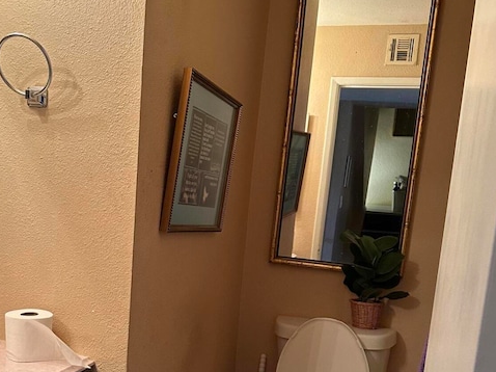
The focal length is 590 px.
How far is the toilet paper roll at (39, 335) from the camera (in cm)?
156.0
